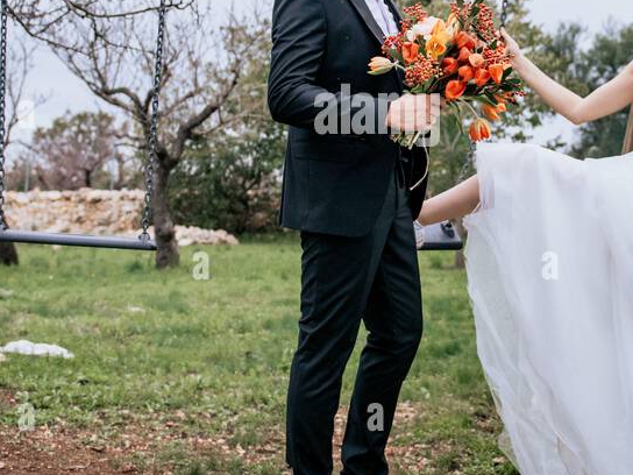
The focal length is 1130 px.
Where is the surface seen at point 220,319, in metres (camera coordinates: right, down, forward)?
(-0.81, 0.69, 9.74)

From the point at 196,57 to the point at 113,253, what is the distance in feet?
10.4

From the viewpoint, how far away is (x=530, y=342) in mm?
4245

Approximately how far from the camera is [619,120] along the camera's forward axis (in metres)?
18.5

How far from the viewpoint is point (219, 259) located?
51.5ft

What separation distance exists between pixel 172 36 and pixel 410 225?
12482 mm

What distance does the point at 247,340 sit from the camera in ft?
28.5

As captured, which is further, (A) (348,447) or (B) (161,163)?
(B) (161,163)

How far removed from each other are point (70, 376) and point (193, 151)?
43.1 ft

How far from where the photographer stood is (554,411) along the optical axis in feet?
13.9

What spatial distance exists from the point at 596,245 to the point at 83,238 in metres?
2.13

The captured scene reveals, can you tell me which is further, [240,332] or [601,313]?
[240,332]

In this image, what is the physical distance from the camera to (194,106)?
699 inches

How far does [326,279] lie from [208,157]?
1643cm

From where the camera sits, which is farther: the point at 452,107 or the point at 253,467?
the point at 253,467

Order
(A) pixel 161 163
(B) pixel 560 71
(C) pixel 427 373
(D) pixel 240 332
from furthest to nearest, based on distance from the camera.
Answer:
(B) pixel 560 71, (A) pixel 161 163, (D) pixel 240 332, (C) pixel 427 373

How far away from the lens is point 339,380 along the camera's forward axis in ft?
13.2

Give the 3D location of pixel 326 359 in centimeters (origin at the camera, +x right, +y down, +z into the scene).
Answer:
(4, 42, 400)

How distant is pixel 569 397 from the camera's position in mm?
4124

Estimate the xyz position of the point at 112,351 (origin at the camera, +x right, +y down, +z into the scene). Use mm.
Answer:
(-1450, 803, 8239)

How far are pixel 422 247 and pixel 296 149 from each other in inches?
33.5

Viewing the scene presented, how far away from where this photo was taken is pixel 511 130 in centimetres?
1916

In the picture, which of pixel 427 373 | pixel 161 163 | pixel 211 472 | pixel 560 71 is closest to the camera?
pixel 211 472
